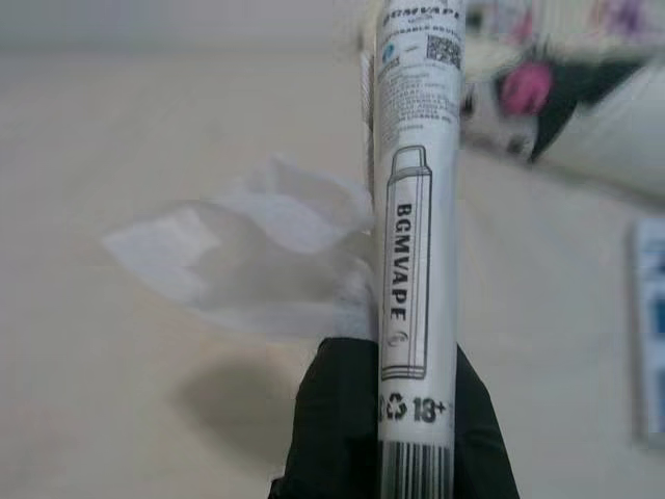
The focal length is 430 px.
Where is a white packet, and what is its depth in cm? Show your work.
Location: (418, 187)
Endpoints: (379, 248), (454, 250)
Apparent size = sqrt((454 - 379)^2 + (250 - 248)^2) = 75 px
Real size ≈ 1.3 cm
Depth = focal length * real size / apparent size = 430 * 1.3 / 75 = 7.5 cm
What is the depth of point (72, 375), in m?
0.214
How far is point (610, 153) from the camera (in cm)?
34.8
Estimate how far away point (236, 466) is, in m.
0.179
